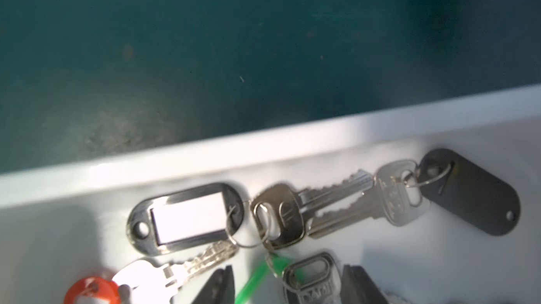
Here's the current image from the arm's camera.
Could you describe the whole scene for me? Several metal keys and key tags lie in a white container, with a dark green surface beyond its edge. There are also bits of red and green among them, and dark gripper fingers poke in at the bottom. Bright light falls across part of the scene.
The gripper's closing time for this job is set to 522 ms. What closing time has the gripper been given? The gripper's closing time is set to 522 ms.
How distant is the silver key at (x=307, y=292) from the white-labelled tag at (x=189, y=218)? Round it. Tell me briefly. 2 in
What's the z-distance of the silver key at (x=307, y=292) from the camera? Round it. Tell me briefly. About 4 in from the camera.
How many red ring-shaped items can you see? There is one red ring-shaped item.
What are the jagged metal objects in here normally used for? Opening locks
